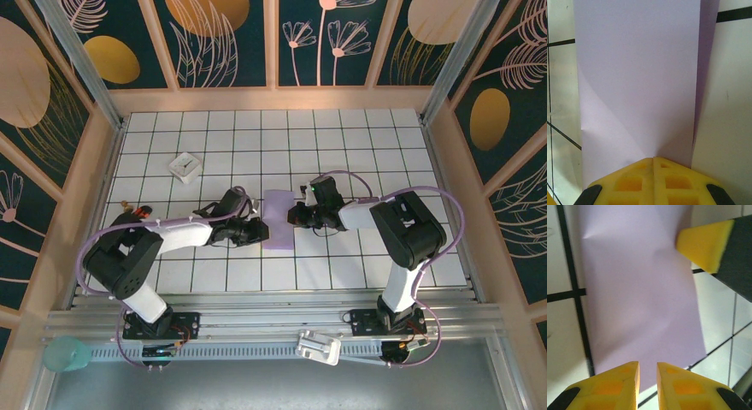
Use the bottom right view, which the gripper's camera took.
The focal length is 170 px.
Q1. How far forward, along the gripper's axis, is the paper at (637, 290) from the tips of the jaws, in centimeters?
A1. About 4.1 cm, forward only.

